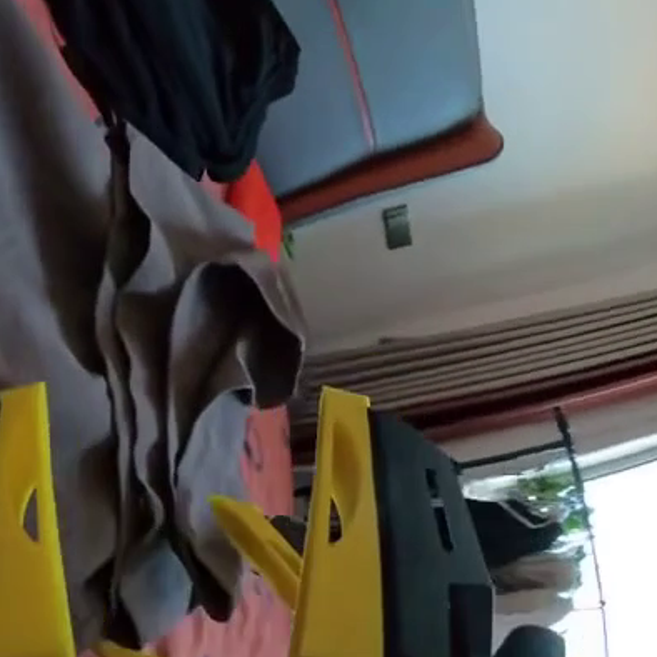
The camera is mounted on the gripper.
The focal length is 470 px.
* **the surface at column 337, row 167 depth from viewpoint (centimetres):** 114
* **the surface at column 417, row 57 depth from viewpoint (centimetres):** 99
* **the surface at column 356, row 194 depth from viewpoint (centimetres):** 118
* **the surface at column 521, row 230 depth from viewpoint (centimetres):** 174
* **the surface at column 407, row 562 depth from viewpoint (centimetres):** 8
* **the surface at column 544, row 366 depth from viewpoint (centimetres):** 185
